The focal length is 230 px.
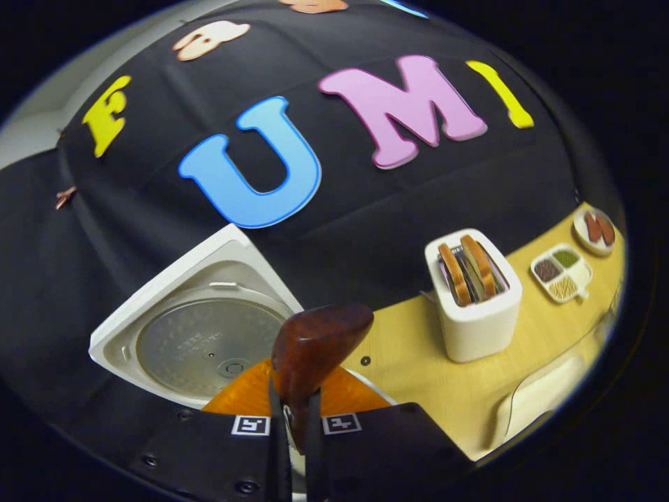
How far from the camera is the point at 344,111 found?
36.9 centimetres

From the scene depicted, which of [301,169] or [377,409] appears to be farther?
[301,169]

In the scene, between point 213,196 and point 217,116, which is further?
point 213,196

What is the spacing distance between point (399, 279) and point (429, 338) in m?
0.204

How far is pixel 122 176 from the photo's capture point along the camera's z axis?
1.164 ft

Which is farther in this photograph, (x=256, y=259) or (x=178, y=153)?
(x=178, y=153)

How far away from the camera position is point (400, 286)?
1.855 ft

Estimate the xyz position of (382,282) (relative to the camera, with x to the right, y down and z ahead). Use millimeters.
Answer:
(126, 90, 555)

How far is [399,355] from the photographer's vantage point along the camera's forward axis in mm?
392

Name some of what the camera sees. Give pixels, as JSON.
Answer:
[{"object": "white chopstick holder", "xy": [475, 307]}]

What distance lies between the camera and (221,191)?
43.4 centimetres

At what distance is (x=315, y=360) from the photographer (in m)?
0.071

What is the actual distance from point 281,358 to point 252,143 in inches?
18.30

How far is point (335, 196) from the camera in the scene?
453 mm

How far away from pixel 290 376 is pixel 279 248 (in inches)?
16.96

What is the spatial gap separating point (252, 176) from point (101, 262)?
0.549 meters

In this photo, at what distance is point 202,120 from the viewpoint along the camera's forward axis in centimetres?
33.8

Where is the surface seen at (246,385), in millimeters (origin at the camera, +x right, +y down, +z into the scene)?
(-38, 73, 81)
